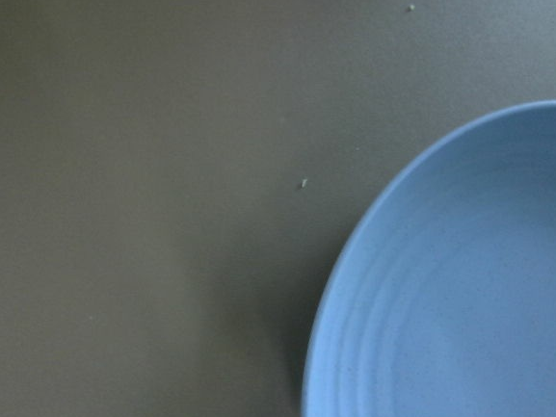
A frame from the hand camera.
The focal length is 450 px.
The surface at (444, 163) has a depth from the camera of 0.188 metres.
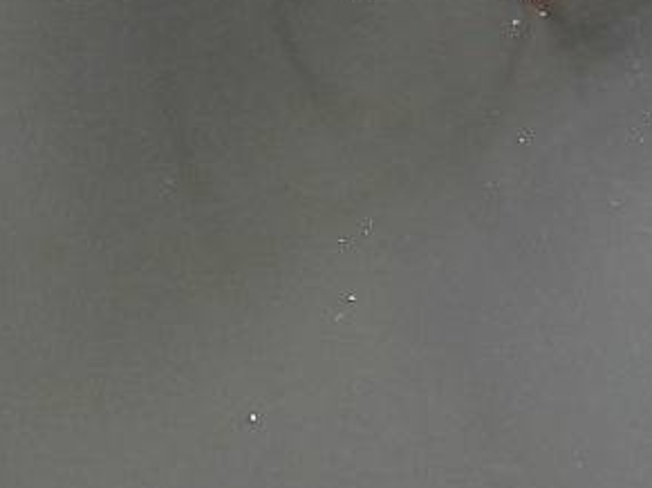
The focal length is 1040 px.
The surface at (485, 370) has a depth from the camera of 0.339 metres.
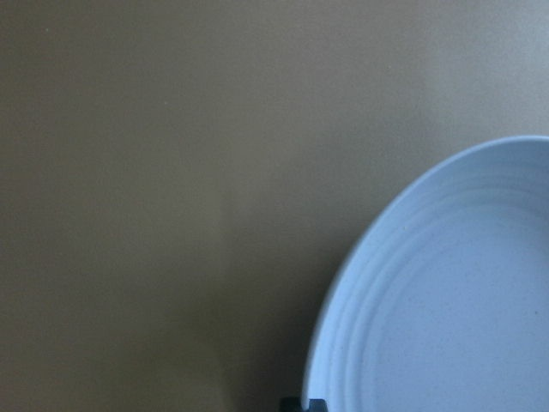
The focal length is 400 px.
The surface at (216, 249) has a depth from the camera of 0.198 metres.
